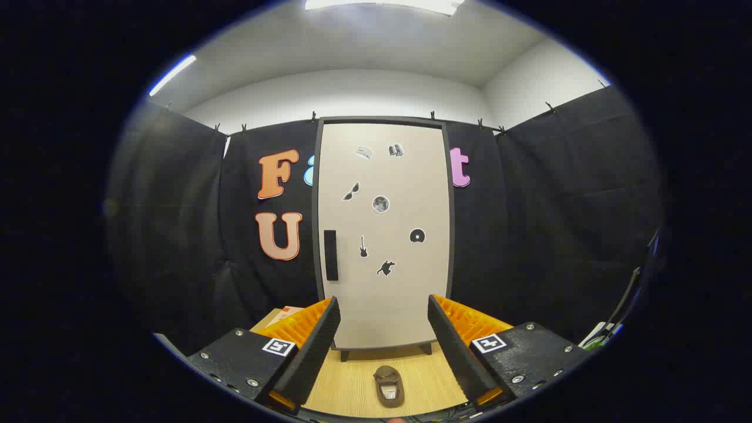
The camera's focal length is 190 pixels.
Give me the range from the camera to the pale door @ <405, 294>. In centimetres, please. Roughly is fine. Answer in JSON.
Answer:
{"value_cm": 48}
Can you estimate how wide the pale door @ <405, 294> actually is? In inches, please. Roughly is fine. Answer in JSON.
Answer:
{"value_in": 13}
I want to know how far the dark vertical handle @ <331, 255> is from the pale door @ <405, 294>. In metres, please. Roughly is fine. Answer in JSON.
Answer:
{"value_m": 0.23}
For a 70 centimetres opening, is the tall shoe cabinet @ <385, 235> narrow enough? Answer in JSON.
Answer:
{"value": true}
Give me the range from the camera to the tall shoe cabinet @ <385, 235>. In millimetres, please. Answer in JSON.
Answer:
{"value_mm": 465}
